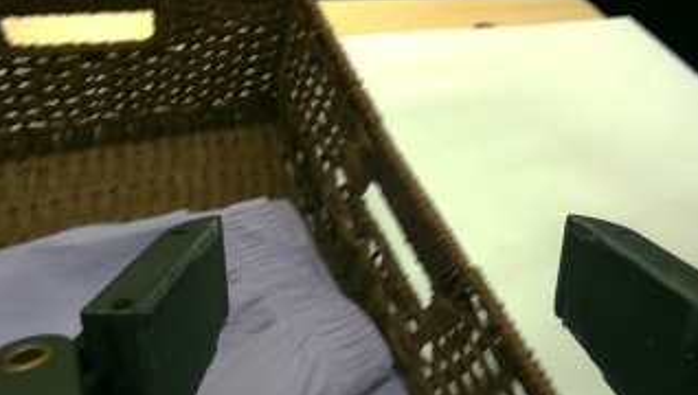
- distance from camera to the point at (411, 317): 0.24 meters.
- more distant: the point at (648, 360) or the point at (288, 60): The point at (288, 60).
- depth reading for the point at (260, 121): 0.38 meters.
